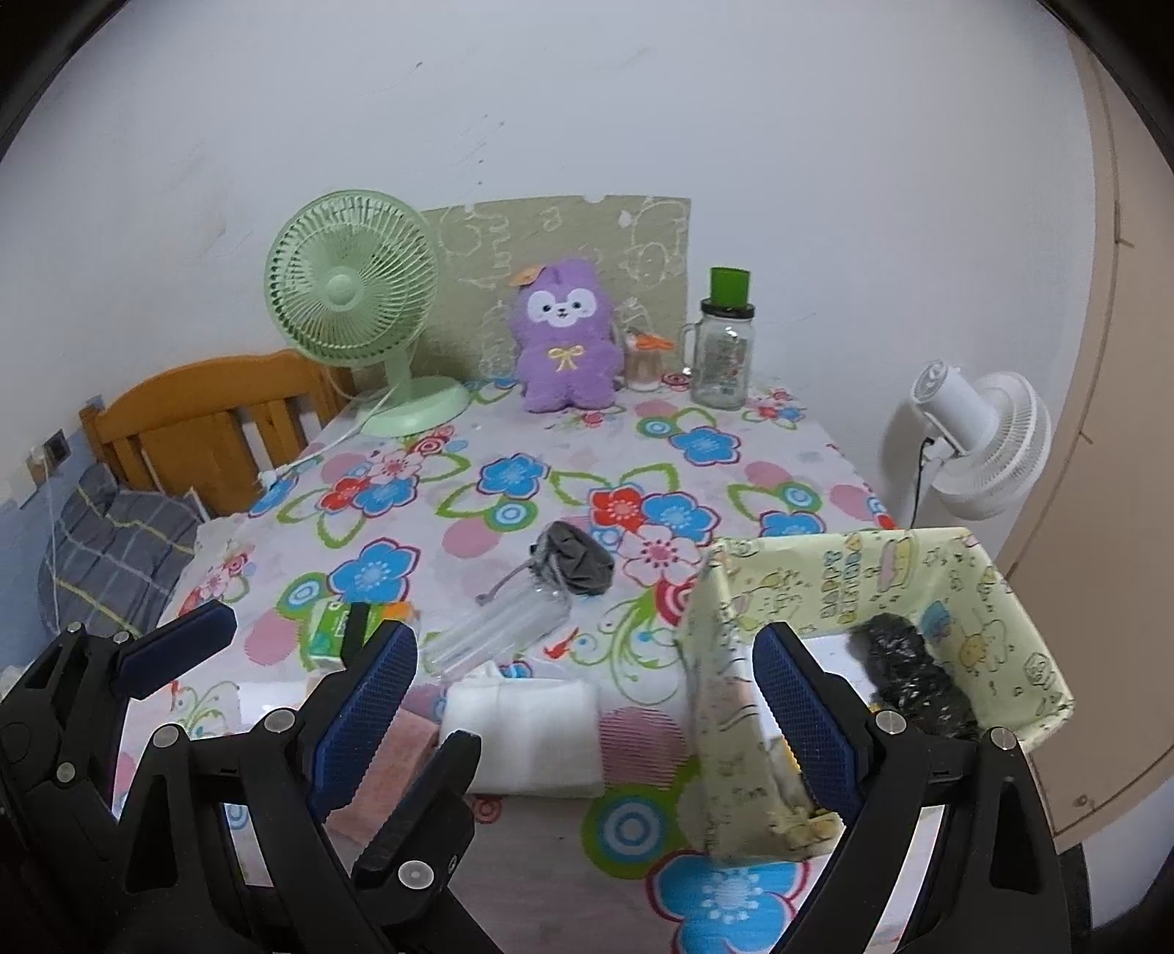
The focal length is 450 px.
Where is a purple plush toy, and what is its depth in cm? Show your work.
Pixel: (569, 362)
Edges: (517, 342), (610, 330)
Size in the image = sqrt((610 - 517)**2 + (342 - 330)**2) = 94 px
Physical size ~ 12.5 cm
Distance from the camera = focal length * physical size / size in the image = 450 * 12.5 / 94 = 59.8 cm
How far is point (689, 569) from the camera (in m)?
0.351
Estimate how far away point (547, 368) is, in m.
0.561
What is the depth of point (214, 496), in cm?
78.7
